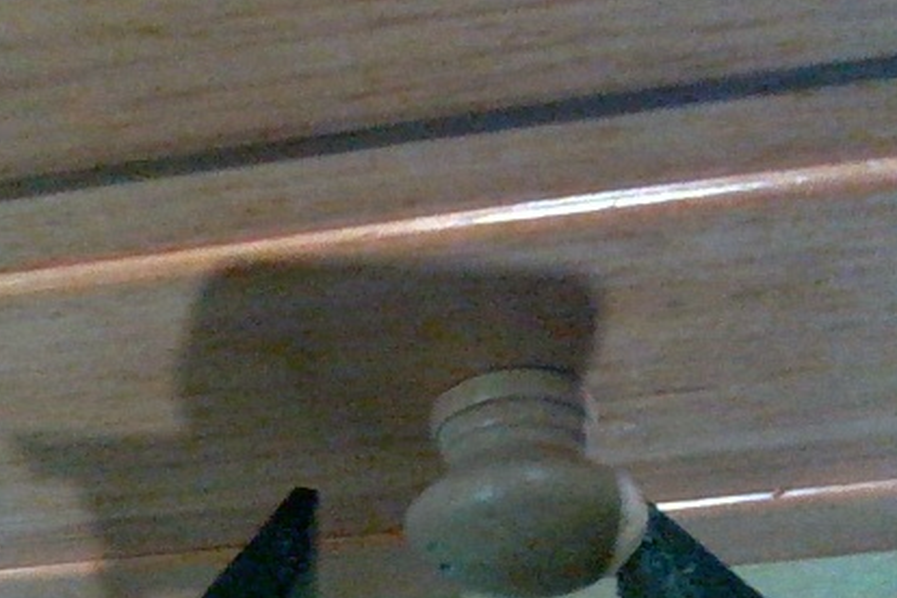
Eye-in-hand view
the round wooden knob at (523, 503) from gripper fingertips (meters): 0.024
